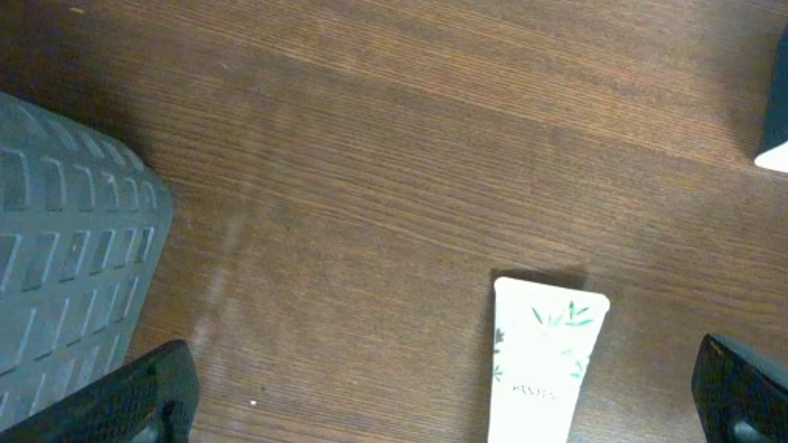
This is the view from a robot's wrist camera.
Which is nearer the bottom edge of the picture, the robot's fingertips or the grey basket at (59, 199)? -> The robot's fingertips are closer to the bottom edge than the grey basket at (59, 199).
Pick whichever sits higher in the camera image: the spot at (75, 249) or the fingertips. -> The spot at (75, 249) is higher in the camera image.
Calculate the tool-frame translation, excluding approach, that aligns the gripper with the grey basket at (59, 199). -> Shift 16.8 centimetres to the left and 2.7 centimetres down.
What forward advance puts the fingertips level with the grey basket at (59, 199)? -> Still 12.0 centimetres.
